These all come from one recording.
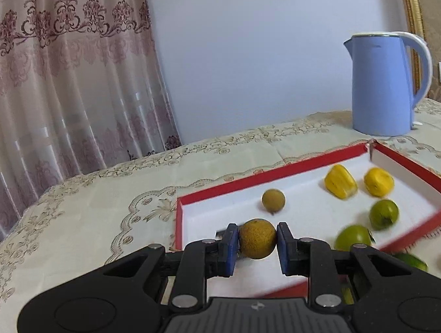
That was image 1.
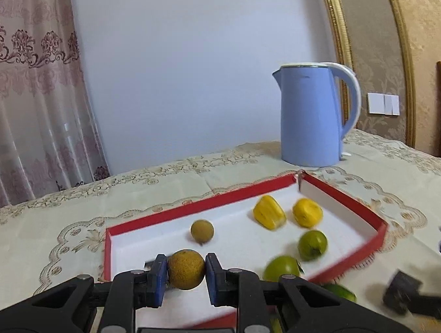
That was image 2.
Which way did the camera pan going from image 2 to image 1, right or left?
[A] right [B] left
[B] left
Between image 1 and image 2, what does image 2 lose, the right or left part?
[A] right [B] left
[B] left
